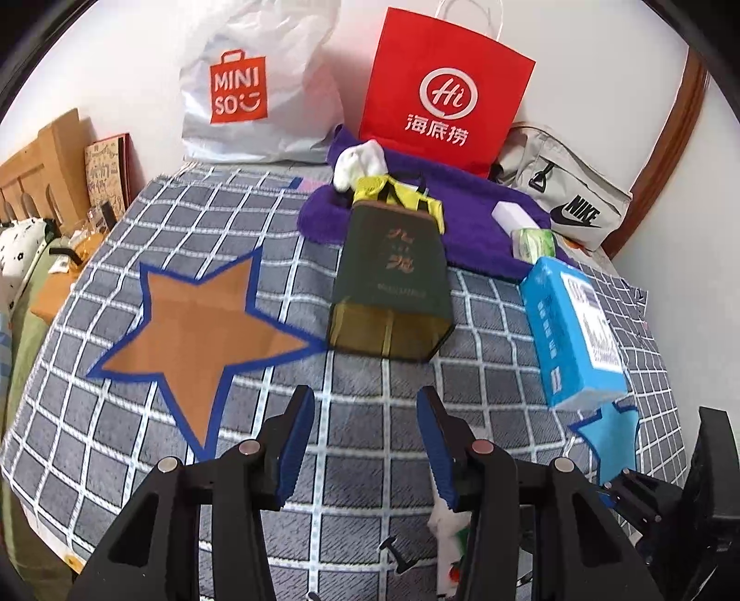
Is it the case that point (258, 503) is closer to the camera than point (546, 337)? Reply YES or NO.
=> YES
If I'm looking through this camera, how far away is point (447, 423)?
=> 9.0 cm
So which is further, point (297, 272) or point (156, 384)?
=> point (297, 272)
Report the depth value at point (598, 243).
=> 45.0 cm
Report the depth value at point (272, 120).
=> 27.9 cm
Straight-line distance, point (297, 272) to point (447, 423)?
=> 19.2 cm
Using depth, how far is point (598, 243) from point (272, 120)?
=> 65.7 cm
